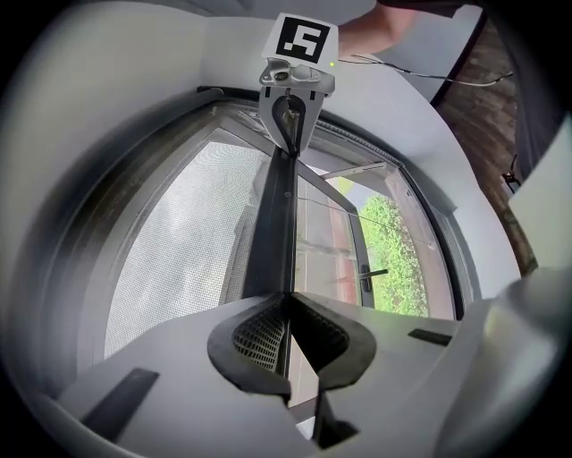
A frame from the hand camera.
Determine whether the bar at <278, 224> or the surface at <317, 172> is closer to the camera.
the bar at <278, 224>
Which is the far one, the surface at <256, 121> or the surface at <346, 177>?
the surface at <346, 177>
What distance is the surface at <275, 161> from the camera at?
6.1 in
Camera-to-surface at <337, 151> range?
18.6 in
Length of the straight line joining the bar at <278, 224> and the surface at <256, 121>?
18.6 in
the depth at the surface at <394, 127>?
14.3 in
